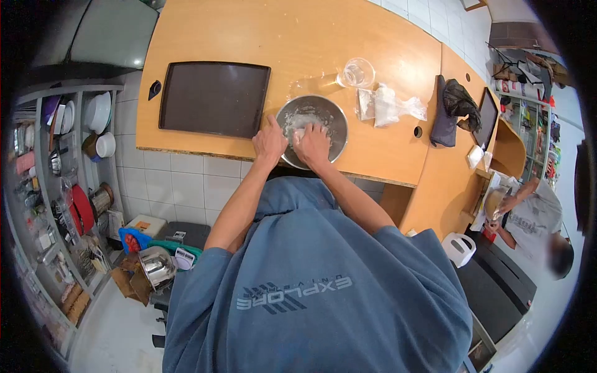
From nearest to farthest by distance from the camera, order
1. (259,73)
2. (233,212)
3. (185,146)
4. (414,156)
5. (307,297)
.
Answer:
(307,297)
(233,212)
(259,73)
(185,146)
(414,156)

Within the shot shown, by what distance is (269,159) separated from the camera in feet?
1.538

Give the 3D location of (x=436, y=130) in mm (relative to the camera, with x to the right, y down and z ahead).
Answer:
(581, -242, 627)

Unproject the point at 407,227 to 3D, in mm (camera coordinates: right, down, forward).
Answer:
(535, 195, 813)

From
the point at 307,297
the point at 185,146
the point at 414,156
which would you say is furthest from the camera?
the point at 414,156

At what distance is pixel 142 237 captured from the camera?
3.493 feet

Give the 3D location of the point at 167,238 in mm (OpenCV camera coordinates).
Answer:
(-938, 360, 1097)

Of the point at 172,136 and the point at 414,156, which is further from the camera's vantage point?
the point at 414,156

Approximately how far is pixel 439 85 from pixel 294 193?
29.76 inches

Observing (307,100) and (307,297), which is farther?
(307,100)

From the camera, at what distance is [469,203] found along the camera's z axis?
865 millimetres

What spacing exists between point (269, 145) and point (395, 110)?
43.5 centimetres

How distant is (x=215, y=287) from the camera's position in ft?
0.762

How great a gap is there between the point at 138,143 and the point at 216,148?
351 mm

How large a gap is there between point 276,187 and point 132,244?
1395mm

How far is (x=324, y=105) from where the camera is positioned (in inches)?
21.55

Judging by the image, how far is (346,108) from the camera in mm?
596

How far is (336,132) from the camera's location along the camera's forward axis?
0.577 metres

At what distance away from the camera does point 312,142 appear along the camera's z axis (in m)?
0.523

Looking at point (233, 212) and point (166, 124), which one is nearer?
point (233, 212)

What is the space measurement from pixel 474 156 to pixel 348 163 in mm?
790

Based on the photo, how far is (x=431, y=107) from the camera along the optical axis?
0.600 meters

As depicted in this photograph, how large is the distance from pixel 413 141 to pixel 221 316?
809 mm
